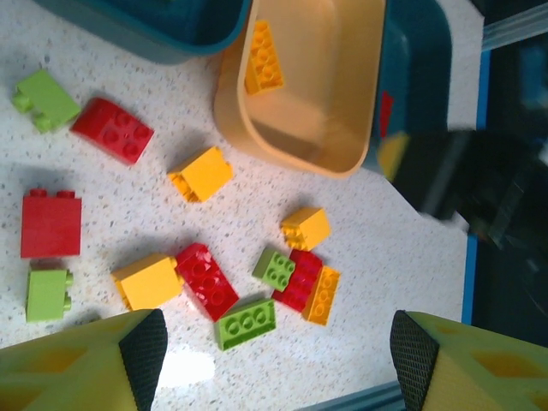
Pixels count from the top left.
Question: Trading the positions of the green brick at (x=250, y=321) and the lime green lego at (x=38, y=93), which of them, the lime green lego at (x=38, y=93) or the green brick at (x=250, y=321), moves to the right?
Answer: The lime green lego.

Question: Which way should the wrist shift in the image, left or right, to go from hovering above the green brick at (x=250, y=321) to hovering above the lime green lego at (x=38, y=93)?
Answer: Left.

